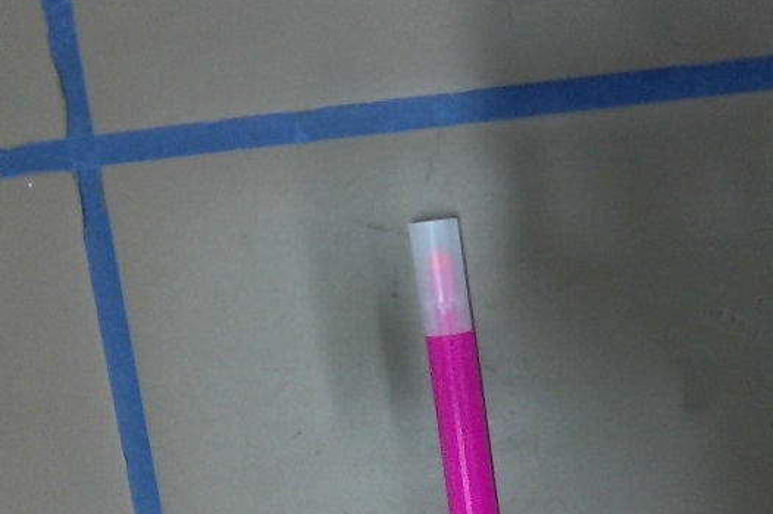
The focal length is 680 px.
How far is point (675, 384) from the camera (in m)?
0.205
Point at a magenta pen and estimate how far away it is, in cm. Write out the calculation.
Position in the image: (466, 469)
Opposite edges: (436, 428), (487, 421)
Size in pixels = √((487 - 436)² + (428 - 421)²) = 51 px
Actual size ≈ 1.6 cm
Distance = focal length · actual size / size in pixels = 680 · 1.6 / 51 = 21.3 cm
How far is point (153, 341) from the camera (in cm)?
21.4
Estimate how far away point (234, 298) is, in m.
0.212
